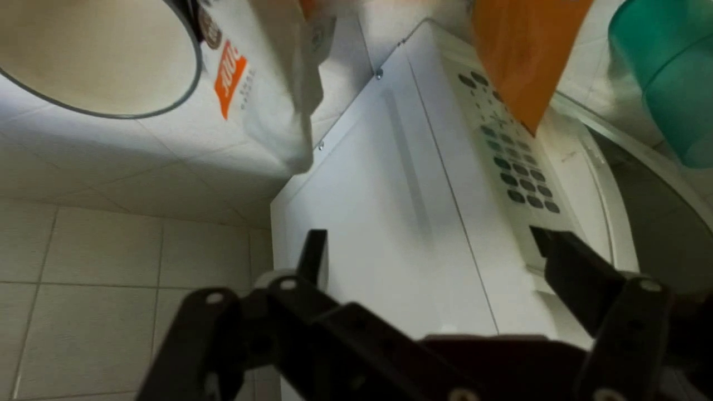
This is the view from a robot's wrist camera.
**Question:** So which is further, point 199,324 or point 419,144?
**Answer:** Point 419,144

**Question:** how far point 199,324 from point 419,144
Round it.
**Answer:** Roughly 22 centimeters

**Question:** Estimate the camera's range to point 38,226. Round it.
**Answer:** Roughly 45 centimeters

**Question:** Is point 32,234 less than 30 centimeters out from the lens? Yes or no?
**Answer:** No

